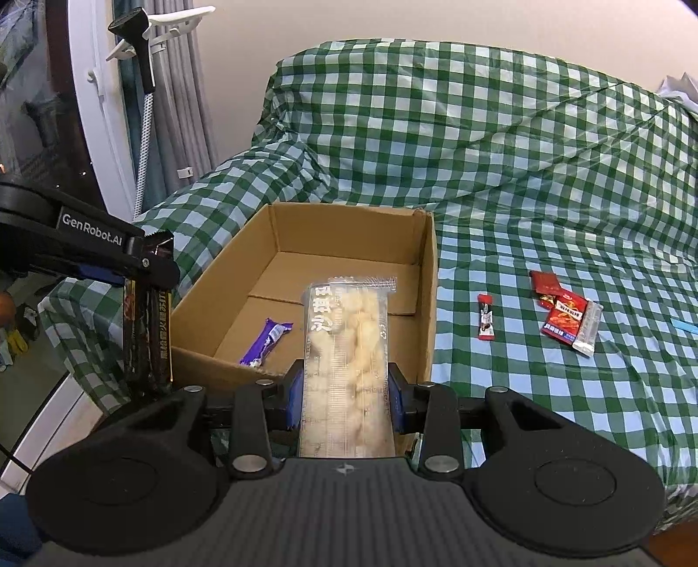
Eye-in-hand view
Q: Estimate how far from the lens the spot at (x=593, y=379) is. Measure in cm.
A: Around 35.8 centimetres.
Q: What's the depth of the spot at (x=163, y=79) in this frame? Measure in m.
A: The depth is 0.636 metres.
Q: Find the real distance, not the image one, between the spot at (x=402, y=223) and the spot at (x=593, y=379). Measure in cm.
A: That's roughly 38.6 centimetres.
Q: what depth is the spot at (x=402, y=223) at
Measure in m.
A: Its depth is about 0.509 metres.
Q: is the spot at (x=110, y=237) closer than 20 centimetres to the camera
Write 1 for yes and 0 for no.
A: 1
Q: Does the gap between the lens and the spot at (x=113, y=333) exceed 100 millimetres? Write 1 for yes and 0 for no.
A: 1
